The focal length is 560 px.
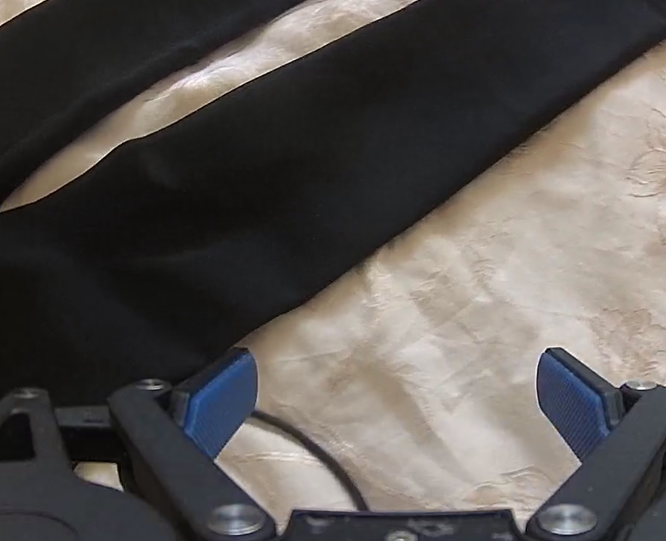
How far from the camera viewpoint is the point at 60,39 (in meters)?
0.298

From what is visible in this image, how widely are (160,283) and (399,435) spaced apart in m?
0.132

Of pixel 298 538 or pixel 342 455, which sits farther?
pixel 342 455

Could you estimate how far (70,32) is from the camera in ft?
0.980

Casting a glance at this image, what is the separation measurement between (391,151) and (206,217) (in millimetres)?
97

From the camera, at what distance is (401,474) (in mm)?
234

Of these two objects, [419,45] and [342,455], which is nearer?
[342,455]

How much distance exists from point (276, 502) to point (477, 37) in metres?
0.259

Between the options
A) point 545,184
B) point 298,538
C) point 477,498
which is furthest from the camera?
point 545,184

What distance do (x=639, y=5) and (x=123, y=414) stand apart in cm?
33.9

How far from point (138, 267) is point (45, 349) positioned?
0.210 ft

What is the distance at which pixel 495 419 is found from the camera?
233mm

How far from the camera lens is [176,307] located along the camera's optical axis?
256mm

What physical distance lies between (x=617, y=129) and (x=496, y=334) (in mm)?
128

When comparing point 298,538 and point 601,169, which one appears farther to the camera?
point 601,169

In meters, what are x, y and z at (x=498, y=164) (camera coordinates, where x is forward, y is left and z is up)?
(0.269, -0.084, 0.054)

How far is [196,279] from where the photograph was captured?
0.854 feet

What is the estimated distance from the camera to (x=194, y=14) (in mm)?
304

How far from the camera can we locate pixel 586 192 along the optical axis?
25.3 centimetres

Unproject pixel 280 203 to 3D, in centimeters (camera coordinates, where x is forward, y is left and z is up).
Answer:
(26.6, 2.5, 3.2)

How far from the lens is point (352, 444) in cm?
24.2

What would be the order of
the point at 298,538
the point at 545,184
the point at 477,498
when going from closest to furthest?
the point at 298,538
the point at 477,498
the point at 545,184

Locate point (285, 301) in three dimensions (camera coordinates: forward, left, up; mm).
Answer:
(258, 22, -15)
